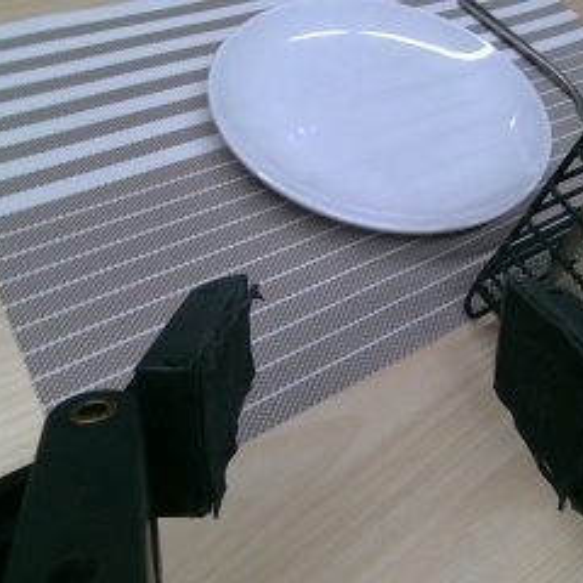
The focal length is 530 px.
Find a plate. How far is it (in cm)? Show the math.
Position in the image: (380, 115)
Edges: (215, 60), (542, 169)
Span in the image = √((542 - 215)² + (169 - 60)²) = 345 px
Real span ≈ 19.5 cm
Distance = focal length · real span / span in the image = 530 · 19.5 / 345 = 30.0 cm
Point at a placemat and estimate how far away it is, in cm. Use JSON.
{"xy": [120, 210], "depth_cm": 25.8}
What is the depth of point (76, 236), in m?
0.246
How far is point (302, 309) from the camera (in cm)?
24.3
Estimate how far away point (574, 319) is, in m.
0.083
